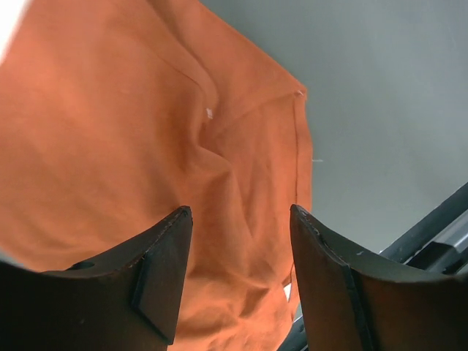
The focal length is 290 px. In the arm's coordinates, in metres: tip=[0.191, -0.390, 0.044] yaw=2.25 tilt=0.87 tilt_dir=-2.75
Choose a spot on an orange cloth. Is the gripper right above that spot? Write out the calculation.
Orange cloth: pixel (142, 110)
Where the gripper would land: (227, 206)
Gap right in the image ~ -0.048 m
Gap up in the image ~ 0.057 m
Image right, in the arm's axes = (cos(yaw), sin(yaw)) = (cos(2.25), sin(2.25)) = (-0.628, 0.778)
Image up, in the arm's axes = (-sin(yaw), cos(yaw)) = (-0.778, -0.628)
Move = gap right * image right + gap up * image up = -0.048 * (-0.628, 0.778) + 0.057 * (-0.778, -0.628) = (-0.014, -0.073) m
Goal = tip + move = (0.191, -0.390) + (-0.014, -0.073) = (0.177, -0.463) m
Length of the move = sqrt((-0.014)**2 + (-0.073)**2) = 0.074 m
Lined up (within 0.02 m)? 0.074 >= 0.02, so no
